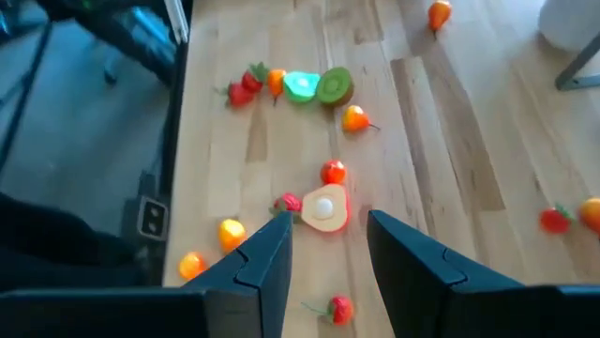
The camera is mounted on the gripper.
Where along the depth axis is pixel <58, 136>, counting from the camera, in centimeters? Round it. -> 156 centimeters or so.
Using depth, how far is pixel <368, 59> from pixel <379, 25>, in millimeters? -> Somewhere around 66 millimeters.
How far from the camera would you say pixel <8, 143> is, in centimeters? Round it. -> 160 centimeters.
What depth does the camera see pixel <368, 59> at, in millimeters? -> Approximately 436 millimeters.
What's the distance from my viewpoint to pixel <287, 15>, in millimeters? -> 494 millimeters, roughly.
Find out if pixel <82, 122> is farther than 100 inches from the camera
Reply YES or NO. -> NO
